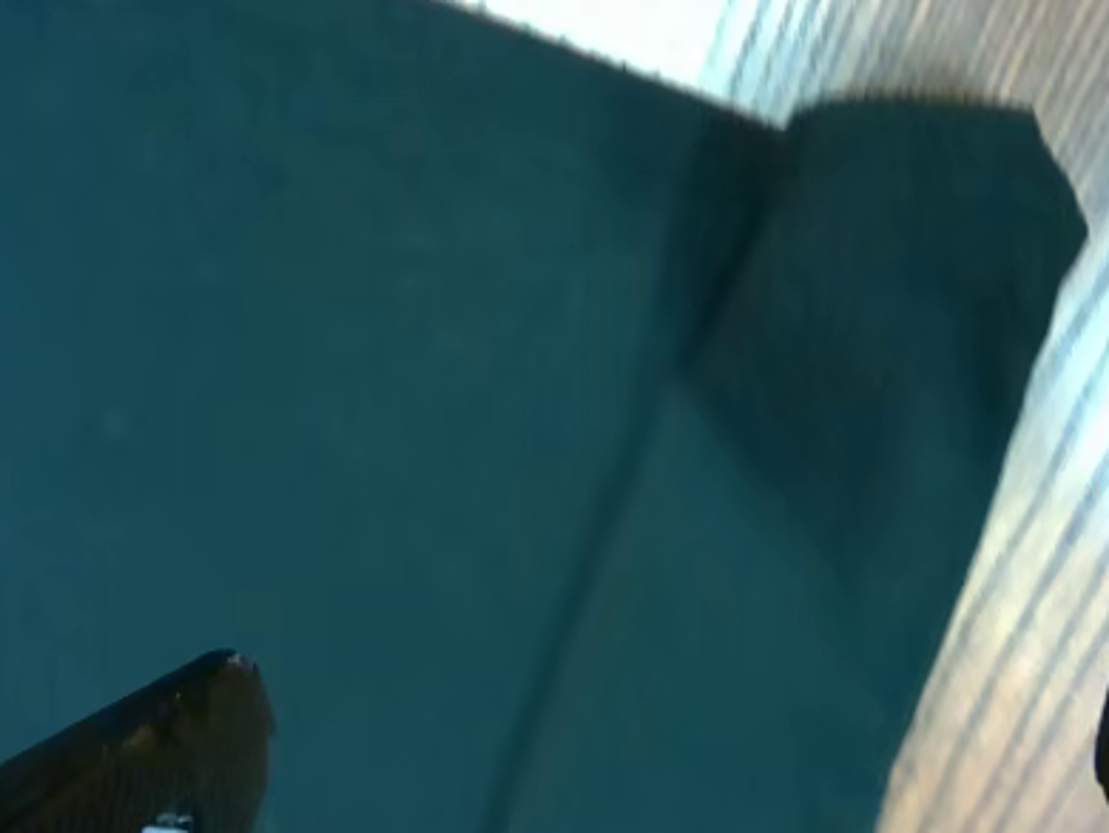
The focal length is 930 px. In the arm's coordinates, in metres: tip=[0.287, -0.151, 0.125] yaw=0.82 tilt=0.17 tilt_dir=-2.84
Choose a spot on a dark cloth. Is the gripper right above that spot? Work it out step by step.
Dark cloth: pixel (436, 371)
Spot straight below the gripper: (770, 326)
Gap right in the picture ~ -0.085 m
Gap up in the picture ~ -0.017 m
Picture right, in the arm's axes = (cos(yaw), sin(yaw)) = (cos(0.82), sin(0.82)) = (0.682, 0.731)
Picture up, in the arm's axes = (-sin(yaw), cos(yaw)) = (-0.731, 0.682)
Move = gap right * picture right + gap up * picture up = -0.085 * (0.682, 0.731) + (-0.017) * (-0.731, 0.682) = (-0.046, -0.074) m
New position = tip + move = (0.287, -0.151) + (-0.046, -0.074) = (0.241, -0.225) m
Length of the move = sqrt((-0.046)**2 + (-0.074)**2) = 0.087 m
Lined up (within 0.02 m)? 0.087 >= 0.02, so no
